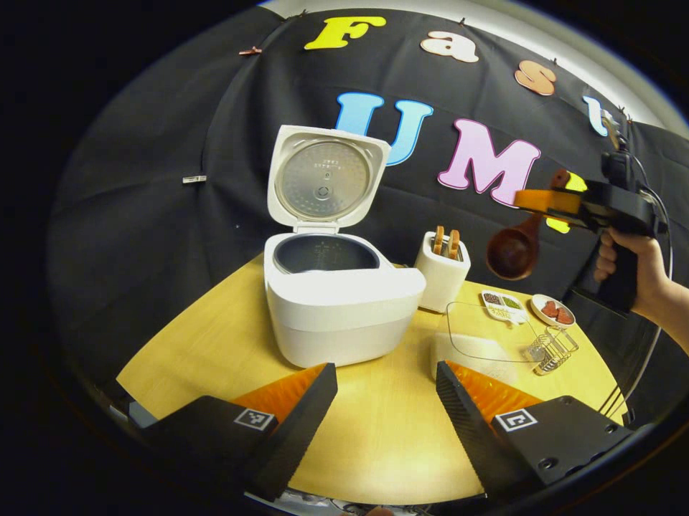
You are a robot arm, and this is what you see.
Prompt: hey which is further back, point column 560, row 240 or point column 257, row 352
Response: point column 560, row 240

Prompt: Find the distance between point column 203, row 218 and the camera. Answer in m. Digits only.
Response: 0.767

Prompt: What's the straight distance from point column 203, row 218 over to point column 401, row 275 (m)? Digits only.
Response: 0.810

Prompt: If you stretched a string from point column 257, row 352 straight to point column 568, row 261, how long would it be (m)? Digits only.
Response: 1.091

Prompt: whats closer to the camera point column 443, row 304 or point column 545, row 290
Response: point column 443, row 304

